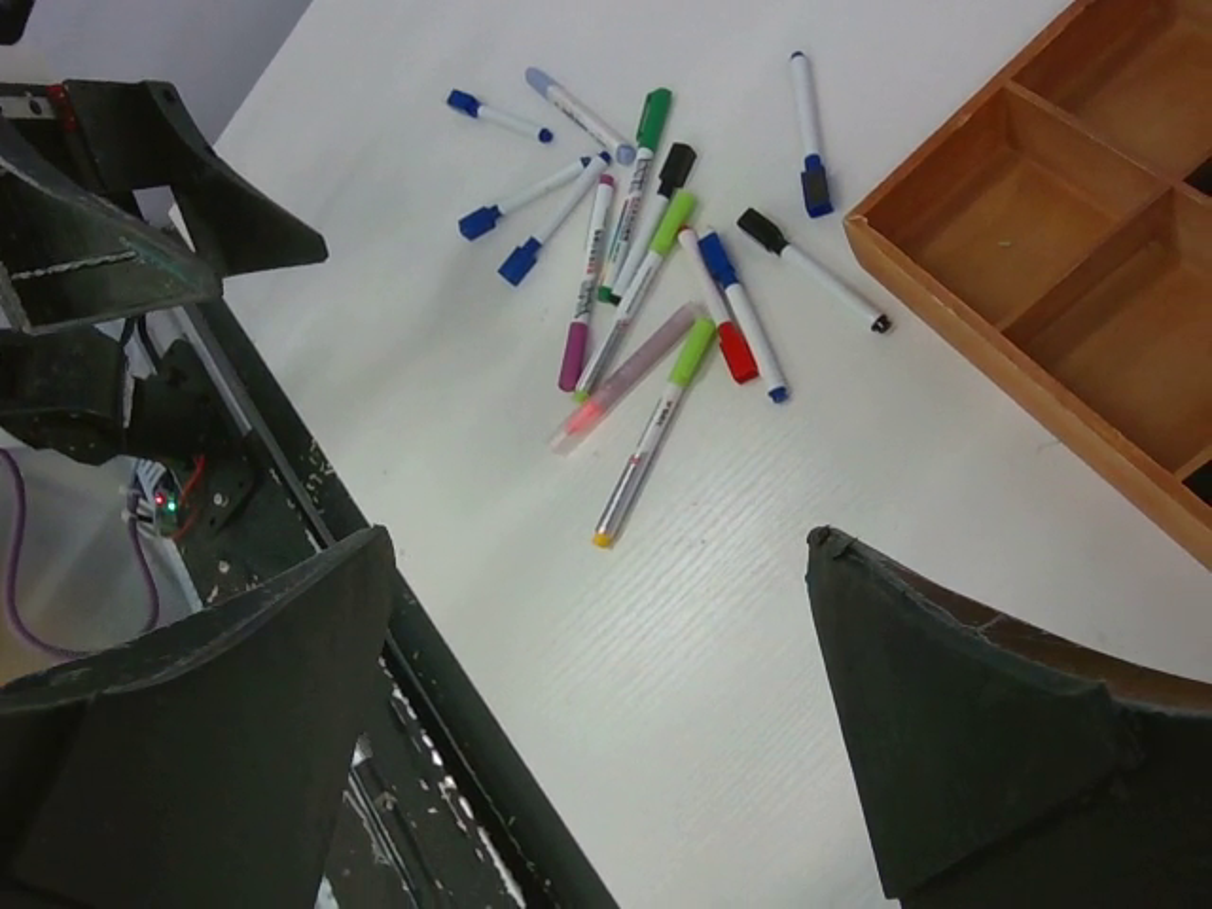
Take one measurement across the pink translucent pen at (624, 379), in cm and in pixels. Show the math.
True span ≈ 11.9 cm
Edges: (554, 450), (699, 305)
Span in the image = sqrt((699 - 554)^2 + (450 - 305)^2) = 205 px
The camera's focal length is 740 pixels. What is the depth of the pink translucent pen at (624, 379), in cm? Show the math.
Depth = focal length * true span / span in the image = 740 * 11.9 / 205 = 43.0 cm
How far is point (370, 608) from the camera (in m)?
0.136
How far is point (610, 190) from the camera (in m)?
0.461
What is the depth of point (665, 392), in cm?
40.9
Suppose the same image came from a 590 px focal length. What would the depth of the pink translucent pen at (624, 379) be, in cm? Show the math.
Depth = focal length * true span / span in the image = 590 * 11.9 / 205 = 34.2 cm
